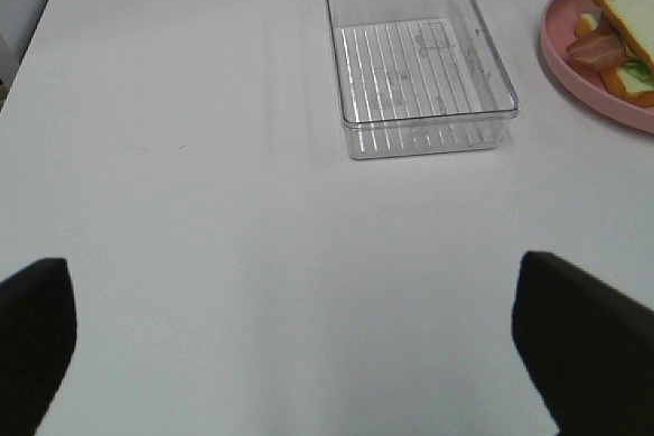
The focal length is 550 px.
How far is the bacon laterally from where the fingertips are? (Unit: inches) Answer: 10.3 to the right
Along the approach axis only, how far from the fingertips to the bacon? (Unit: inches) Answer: 14.2
